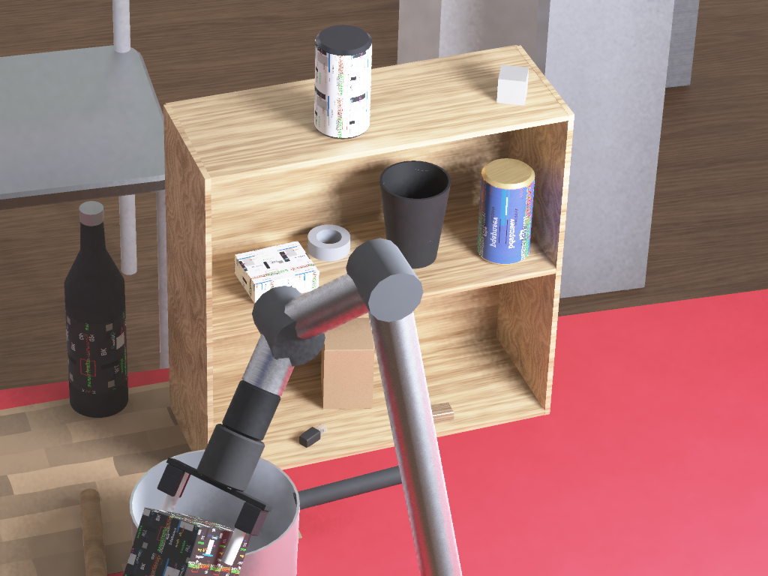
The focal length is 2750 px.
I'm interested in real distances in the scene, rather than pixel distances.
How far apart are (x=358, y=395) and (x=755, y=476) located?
0.52 m

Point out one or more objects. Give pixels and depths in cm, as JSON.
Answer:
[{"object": "box", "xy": [276, 269], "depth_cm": 336.2}, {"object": "plug", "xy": [312, 435], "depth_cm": 348.5}]

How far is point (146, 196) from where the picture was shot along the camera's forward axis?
16.716 feet

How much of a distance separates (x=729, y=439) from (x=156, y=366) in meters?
1.41

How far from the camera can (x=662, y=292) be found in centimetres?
489.7

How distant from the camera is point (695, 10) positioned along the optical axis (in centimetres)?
536.4

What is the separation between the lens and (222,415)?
3534 mm

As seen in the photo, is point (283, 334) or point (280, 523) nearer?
point (283, 334)

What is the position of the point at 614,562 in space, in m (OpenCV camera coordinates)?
(0.280, 0.333, 3.339)

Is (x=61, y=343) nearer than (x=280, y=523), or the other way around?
(x=280, y=523)

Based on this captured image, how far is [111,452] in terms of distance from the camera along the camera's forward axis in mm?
3479

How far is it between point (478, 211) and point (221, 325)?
0.41 meters

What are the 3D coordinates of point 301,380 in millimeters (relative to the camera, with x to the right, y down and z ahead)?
(-109, 121, 3599)

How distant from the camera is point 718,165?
523.8cm

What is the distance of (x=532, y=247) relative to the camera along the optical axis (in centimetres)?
346.7

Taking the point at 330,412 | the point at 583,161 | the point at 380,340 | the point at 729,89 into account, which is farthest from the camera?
the point at 729,89

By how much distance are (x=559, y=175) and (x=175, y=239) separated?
0.48m

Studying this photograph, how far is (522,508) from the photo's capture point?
3.42 m
